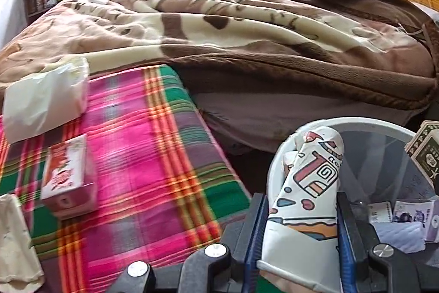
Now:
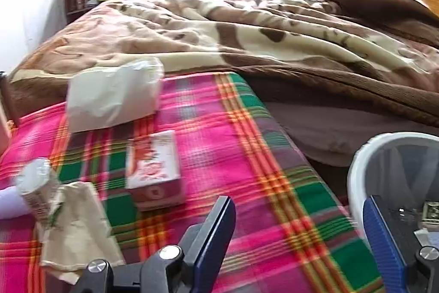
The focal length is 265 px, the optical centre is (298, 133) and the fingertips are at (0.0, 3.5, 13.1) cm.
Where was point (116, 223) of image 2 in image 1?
[40, 233]
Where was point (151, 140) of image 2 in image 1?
[67, 146]
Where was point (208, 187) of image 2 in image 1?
[121, 191]
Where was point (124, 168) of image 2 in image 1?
[43, 178]
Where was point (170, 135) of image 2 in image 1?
[82, 139]
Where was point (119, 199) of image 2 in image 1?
[43, 208]
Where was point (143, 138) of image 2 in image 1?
[61, 144]
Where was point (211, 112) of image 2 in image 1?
[134, 110]
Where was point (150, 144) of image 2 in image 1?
[65, 150]
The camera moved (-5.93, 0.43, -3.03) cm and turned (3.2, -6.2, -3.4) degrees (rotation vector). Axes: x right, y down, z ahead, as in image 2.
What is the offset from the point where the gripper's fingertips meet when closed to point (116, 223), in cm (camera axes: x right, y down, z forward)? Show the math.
Same point in image 1: (40, 233)
Lens distortion: too large to triangulate
Estimated depth: about 19.5 cm
Right of the camera: about -17.0 cm
Down from the camera: about 8.4 cm
From the fingertips = (right, down, depth) - fingertips = (-17.0, 8.4, 19.5) - (0.0, 3.5, 13.1) = (-17.0, 4.9, 6.4) cm
Between the fingers? no
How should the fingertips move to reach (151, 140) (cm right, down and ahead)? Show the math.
Same point in image 1: (67, 146)
Lens distortion: too large to triangulate
Estimated depth: about 23.9 cm
Right of the camera: about -14.8 cm
Down from the camera: about 0.7 cm
From the fingertips = (right, down, depth) - fingertips = (-14.8, 0.7, 23.9) - (0.0, 3.5, 13.1) = (-14.8, -2.8, 10.8) cm
Between the fingers? no
